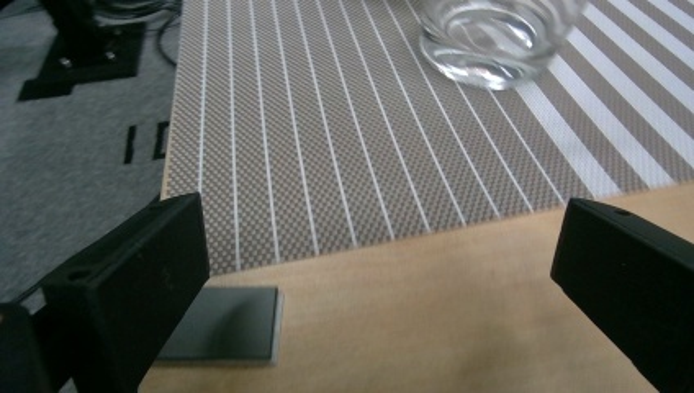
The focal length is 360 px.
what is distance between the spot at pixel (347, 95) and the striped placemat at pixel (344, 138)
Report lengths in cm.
2.7 centimeters

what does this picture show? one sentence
It's a wrist-camera view between two black gripper fingers of a wooden table with a striped mat, a clear glass and a dark flat rectangular piece.

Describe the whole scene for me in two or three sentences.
A light wooden tabletop is partly covered by a grey-brown woven mat with white stripes, and a clear glass stands on the mat near the top. A dark flat rectangular object lies on the bare wood at the lower left, and grey carpet with some black hardware and cables shows beyond the table. Two black gripper fingers come in from the left and right edges.

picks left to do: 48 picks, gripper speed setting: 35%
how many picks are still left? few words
48 picks left

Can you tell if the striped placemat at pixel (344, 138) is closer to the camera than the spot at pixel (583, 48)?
yes

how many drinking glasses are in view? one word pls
One

